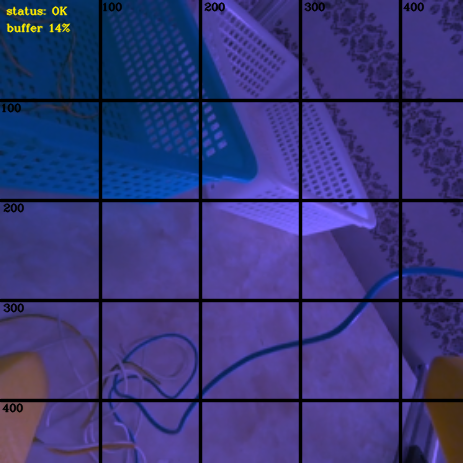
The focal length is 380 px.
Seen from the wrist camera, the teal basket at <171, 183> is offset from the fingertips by fifty-four millimetres left.
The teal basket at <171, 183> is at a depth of three hundred twenty-three millimetres.
